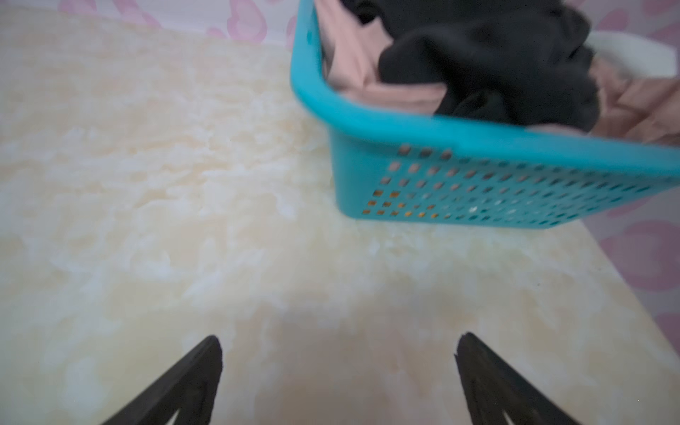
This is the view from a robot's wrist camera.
(1) From this vantage point, how far off is the pale pink garment seen at 355,43? Measure in centimetres.
Solution: 11.3
(2) My camera shows the pale pink garment seen at 355,43; should I move up or down in this frame to point straight at it?
Solution: up
(3) Report the horizontal and vertical correction that brings the gripper in line with the teal basket seen at 419,169. Measure in centimetres.
Solution: right by 4.4, then up by 5.0
